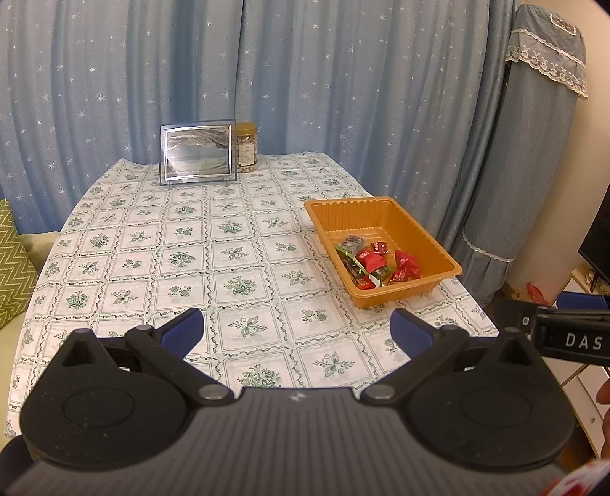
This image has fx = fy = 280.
(1) Please tell me whether the spot at 473,350 or the spot at 82,147 is farther from the camera. Answer in JSON.
Solution: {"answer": "spot at 82,147"}
(2) Between the spot at 473,350 and the spot at 82,147, how far is it, in centimetres? Answer in JSON.
Solution: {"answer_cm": 114.6}
(3) Do you think the spot at 331,220 or the spot at 459,174 is closer to the camera? Answer in JSON.
Solution: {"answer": "spot at 331,220"}
(4) From where this photo was taken, how far away is the spot at 270,244, in centimetres? Answer in JSON.
Solution: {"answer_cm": 55.6}
(5) depth of the spot at 220,37
I need it in centimetres. Answer in JSON.
Solution: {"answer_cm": 68.7}
